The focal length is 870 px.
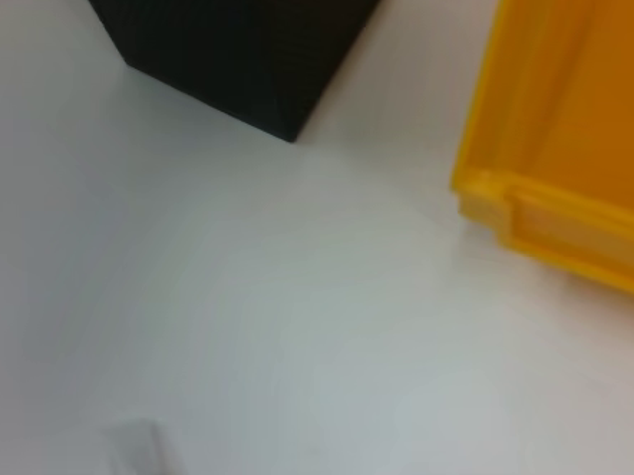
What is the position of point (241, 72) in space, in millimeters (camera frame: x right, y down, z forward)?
(-23, -51, 271)

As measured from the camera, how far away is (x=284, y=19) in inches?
9.95

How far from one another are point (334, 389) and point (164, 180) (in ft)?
0.316

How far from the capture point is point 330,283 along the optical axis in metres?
0.286

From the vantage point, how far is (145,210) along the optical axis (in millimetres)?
303

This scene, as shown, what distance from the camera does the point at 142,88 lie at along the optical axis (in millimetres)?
320

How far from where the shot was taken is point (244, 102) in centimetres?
29.0

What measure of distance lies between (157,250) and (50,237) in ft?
0.125

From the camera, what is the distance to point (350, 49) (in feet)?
1.026

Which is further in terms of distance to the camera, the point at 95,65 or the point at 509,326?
the point at 95,65

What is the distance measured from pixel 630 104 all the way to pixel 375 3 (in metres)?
0.095

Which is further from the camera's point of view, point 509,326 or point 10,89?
point 10,89

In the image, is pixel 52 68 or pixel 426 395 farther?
pixel 52 68

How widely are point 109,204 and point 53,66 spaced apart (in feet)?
0.202

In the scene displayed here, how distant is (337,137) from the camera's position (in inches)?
11.99

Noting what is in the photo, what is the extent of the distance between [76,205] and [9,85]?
0.057 m

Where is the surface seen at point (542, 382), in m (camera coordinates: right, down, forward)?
(0.070, 0.045, 0.266)

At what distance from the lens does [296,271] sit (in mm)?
289

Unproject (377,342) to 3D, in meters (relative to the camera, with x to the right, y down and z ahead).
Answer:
(0.020, 0.034, 0.277)

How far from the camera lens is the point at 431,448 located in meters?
0.263

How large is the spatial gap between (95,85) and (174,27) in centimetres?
6.4
